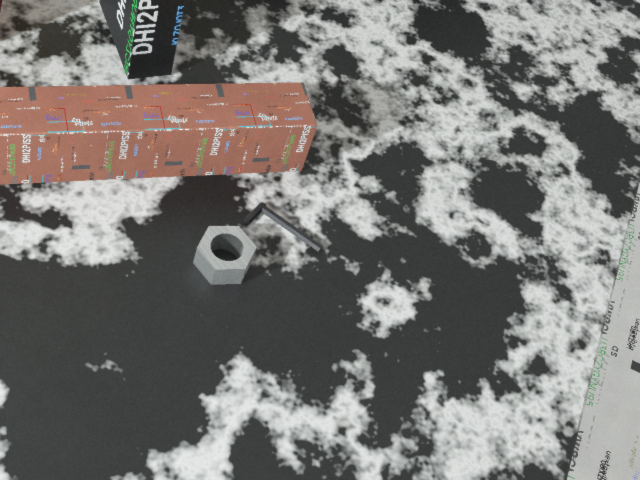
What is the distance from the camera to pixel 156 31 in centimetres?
69.4

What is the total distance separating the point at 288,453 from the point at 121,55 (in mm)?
307

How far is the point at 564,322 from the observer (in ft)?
2.269

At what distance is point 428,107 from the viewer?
77.9 cm

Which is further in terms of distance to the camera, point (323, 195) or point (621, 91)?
point (621, 91)

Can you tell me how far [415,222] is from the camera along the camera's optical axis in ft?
2.332

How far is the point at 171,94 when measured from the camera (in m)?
0.660

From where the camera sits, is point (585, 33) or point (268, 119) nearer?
point (268, 119)

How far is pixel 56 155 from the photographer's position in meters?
0.637

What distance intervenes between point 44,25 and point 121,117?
140 mm

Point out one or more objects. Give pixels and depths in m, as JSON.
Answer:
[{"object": "hex key", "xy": [282, 223], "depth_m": 0.678}]

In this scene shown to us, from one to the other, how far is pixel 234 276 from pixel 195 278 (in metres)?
0.024

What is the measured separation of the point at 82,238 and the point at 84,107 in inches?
3.12

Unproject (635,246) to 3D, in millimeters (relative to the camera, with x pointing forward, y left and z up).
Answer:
(1887, -565, -12)

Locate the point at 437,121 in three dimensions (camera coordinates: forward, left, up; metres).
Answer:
(0.772, -0.086, 0.087)

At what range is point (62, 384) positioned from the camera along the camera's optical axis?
22.87 inches

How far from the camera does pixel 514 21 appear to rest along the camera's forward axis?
862 mm
